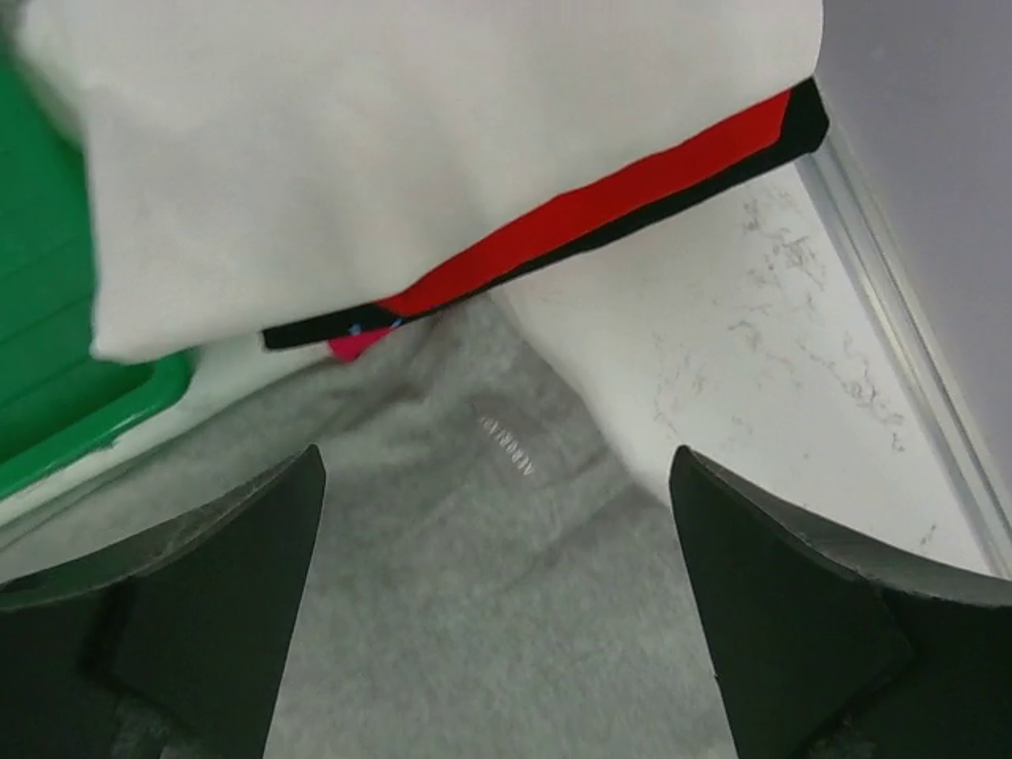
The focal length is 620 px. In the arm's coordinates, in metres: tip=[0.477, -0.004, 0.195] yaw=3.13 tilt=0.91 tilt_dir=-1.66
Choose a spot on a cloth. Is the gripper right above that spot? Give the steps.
Cloth: pixel (293, 157)
Spot straight below the gripper: (461, 435)
Error right in the picture: about -0.058 m
Error up in the picture: about 0.091 m
Picture right, in the arm's axes = (cos(yaw), sin(yaw)) = (cos(3.13), sin(3.13)) = (-1.000, 0.012)
Picture up, in the arm's axes = (-sin(yaw), cos(yaw)) = (-0.012, -1.000)
Move = error right * picture right + error up * picture up = -0.058 * (-1.000, 0.012) + 0.091 * (-0.012, -1.000) = (0.057, -0.092) m
Goal = tip + move = (0.477, -0.004) + (0.057, -0.092) = (0.534, -0.096) m
Length of the move = sqrt(0.057^2 + (-0.092)^2) = 0.108 m
Lined up (within 0.02 m)? 0.108 >= 0.02, so no
